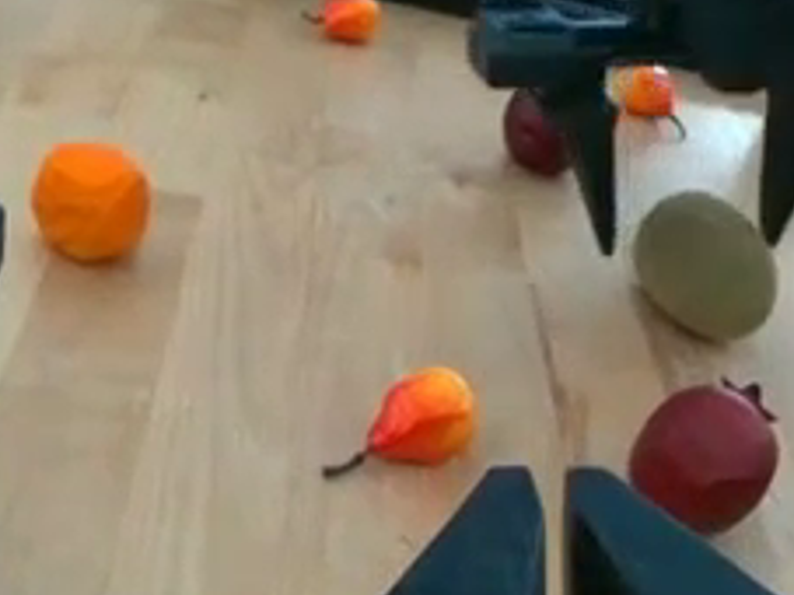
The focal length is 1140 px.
grip width for the orange ball at (92, 187) = 4.0 centimeters
